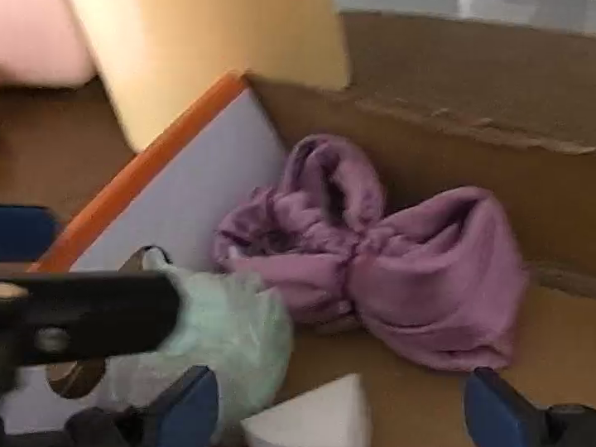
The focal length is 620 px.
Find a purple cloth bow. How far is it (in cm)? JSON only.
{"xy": [431, 277], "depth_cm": 19.7}
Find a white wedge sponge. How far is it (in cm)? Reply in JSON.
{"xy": [311, 441], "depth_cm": 18.1}
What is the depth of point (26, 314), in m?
0.096
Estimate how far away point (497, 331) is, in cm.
20.4
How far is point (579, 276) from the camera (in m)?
0.233
